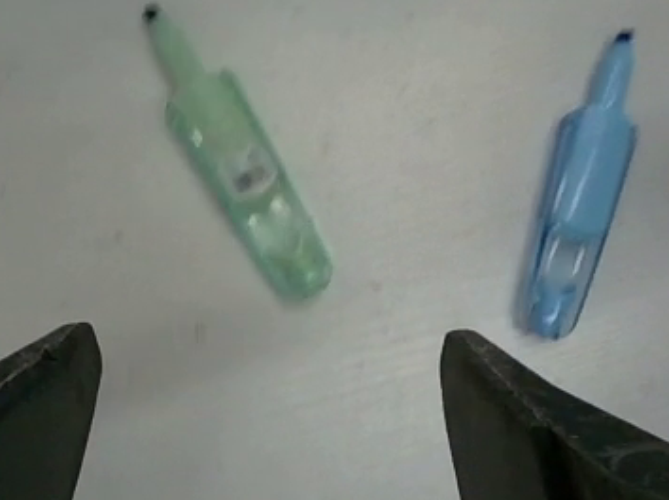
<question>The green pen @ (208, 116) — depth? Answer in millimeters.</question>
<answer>254 mm</answer>
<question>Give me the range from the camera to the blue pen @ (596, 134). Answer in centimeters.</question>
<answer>26.6 cm</answer>
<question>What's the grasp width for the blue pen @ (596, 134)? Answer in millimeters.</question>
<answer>27 mm</answer>
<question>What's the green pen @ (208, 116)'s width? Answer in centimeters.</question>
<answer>2.6 cm</answer>
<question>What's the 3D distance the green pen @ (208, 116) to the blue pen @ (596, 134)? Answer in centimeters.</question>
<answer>13.8 cm</answer>
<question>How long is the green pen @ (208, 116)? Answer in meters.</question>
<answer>0.117 m</answer>
